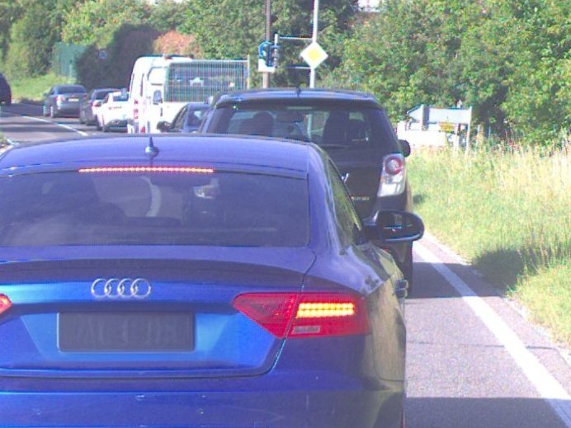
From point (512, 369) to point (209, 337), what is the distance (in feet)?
23.6

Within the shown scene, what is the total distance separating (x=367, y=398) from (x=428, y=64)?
70.9 m

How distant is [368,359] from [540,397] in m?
5.80

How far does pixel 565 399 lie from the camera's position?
14.4 meters

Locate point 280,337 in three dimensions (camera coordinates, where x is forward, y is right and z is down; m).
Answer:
(8.62, -0.02, 0.37)

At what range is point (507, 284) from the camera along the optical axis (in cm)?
2312

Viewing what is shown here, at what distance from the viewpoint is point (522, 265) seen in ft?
79.8

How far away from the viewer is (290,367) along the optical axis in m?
8.90

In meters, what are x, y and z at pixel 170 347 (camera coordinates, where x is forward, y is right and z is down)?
(9.02, -0.36, 0.42)

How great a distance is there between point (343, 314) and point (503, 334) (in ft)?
31.2

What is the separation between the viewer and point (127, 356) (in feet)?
29.3

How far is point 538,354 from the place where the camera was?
16.8 m

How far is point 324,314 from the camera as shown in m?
9.00

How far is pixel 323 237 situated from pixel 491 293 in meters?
13.0

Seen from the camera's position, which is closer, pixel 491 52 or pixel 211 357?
pixel 211 357

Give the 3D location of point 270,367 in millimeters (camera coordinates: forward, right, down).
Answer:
(8892, -48, 478)

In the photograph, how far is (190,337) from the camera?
29.7 feet

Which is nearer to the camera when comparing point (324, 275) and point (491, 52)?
point (324, 275)

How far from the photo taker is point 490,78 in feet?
260

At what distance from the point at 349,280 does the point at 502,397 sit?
5.70 metres
